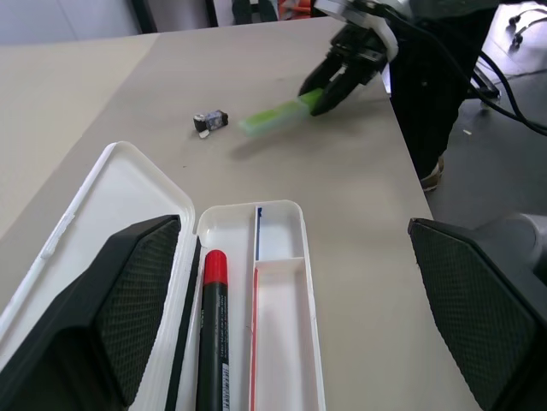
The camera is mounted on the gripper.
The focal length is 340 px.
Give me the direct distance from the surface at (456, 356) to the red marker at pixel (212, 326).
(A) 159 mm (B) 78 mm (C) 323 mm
A
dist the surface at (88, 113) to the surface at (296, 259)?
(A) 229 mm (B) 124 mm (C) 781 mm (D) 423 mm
D
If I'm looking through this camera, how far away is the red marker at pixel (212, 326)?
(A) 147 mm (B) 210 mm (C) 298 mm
B
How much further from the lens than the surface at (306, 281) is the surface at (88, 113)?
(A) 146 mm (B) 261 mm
B
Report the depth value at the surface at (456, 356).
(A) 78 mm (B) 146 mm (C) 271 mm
A
